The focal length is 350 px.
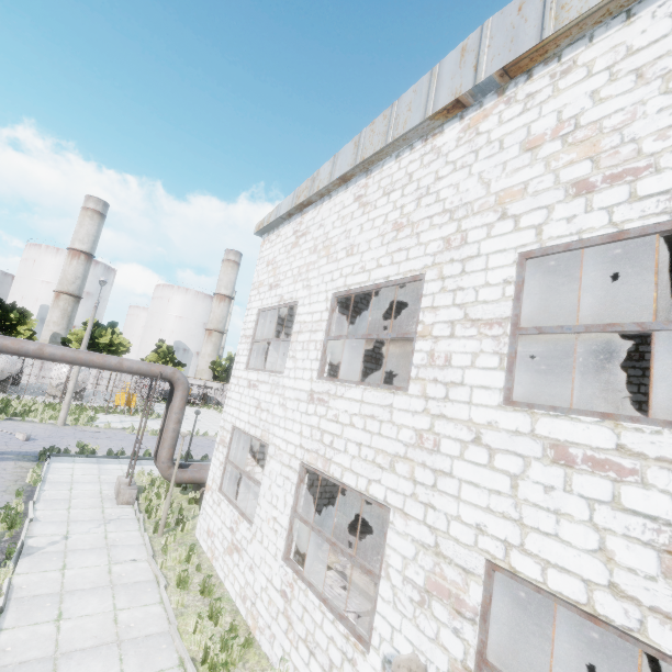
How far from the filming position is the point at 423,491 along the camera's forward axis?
523cm

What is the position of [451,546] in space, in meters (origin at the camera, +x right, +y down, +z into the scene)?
(1.53, 2.79, 4.68)

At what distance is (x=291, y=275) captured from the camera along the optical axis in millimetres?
10680

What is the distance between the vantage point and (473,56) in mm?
6175

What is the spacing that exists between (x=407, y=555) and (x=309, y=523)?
2.69 meters

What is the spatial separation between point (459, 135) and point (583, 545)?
6.41m

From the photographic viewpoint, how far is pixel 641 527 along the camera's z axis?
3297mm

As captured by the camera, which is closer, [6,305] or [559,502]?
[559,502]

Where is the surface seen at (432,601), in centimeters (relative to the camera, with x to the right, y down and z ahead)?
(128, 355, 471)

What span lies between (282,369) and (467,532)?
32.5ft

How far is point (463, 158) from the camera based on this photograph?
619 centimetres

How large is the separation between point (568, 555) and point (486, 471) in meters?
1.12

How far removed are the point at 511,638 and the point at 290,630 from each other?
19.3 feet

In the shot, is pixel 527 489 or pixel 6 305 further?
pixel 6 305

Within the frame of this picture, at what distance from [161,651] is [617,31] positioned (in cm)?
1253

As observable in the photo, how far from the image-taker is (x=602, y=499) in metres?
3.57

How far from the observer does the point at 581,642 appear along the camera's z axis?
9222mm

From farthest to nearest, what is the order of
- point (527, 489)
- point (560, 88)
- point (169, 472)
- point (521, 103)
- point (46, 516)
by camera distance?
point (169, 472), point (46, 516), point (521, 103), point (560, 88), point (527, 489)

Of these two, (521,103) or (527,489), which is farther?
(521,103)

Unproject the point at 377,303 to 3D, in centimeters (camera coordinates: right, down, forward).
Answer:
(194, -153, 1663)

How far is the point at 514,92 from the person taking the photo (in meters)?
5.66

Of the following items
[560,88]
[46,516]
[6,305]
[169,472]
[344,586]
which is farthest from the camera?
[6,305]

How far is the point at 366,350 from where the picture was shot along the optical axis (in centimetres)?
1616
